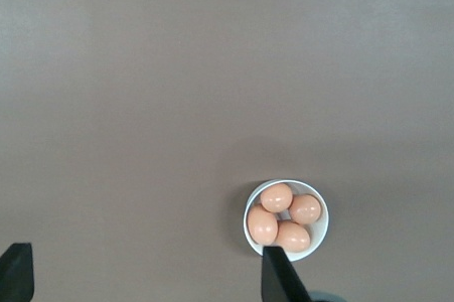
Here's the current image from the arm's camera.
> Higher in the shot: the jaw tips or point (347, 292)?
The jaw tips.
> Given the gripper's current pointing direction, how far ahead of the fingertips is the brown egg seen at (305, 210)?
36.1 cm.
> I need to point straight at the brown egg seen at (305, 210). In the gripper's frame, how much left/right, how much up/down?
Right by 19.3 cm, down by 12.0 cm.
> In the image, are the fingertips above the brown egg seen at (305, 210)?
No.
